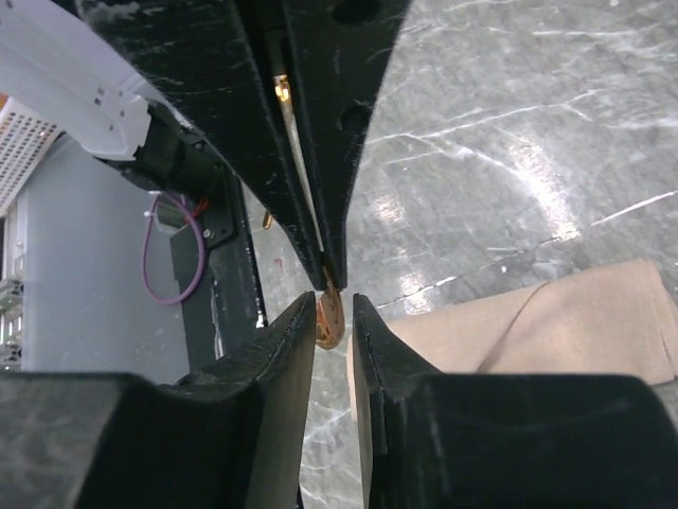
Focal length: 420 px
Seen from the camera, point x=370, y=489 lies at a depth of 7.5 centimeters.
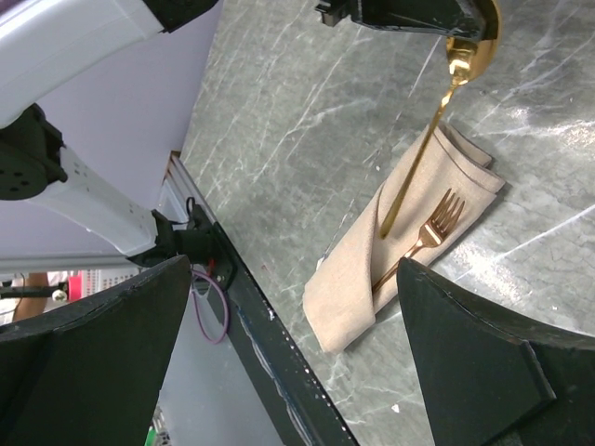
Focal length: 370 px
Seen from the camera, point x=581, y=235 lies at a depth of 25.1 centimeters.
